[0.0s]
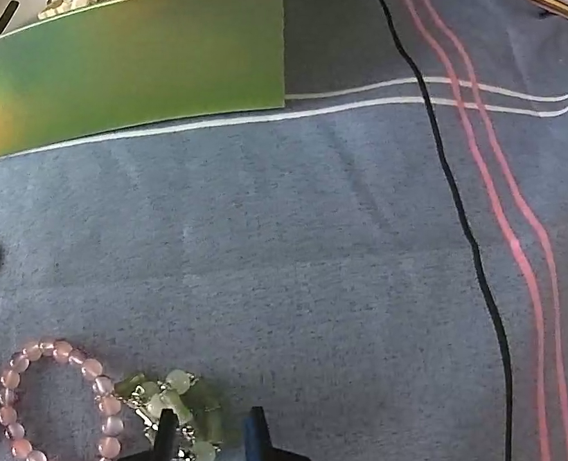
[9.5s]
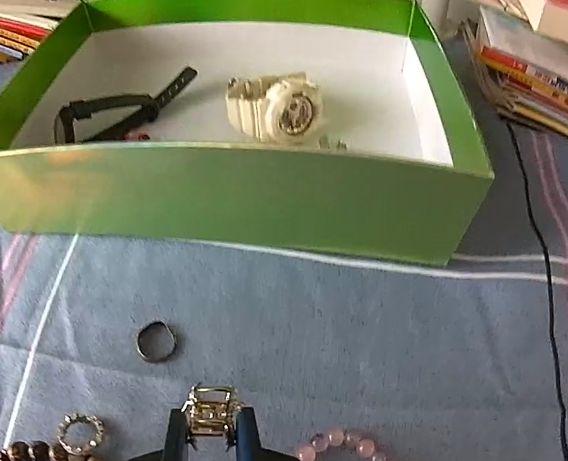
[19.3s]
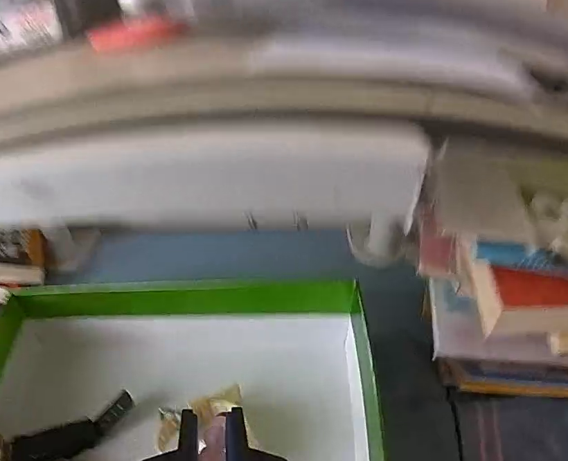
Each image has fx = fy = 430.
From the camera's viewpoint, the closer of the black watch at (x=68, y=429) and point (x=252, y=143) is point (x=252, y=143).
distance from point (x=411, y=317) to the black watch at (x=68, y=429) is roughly 29 centimetres
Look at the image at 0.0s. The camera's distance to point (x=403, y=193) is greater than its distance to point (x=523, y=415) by 5 centimetres.
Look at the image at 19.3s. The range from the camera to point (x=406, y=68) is 13 centimetres.
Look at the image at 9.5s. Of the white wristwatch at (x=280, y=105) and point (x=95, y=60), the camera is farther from point (x=95, y=60).
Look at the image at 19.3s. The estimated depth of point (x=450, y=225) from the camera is 21 centimetres.
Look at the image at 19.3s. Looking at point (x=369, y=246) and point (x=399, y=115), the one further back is point (x=369, y=246).
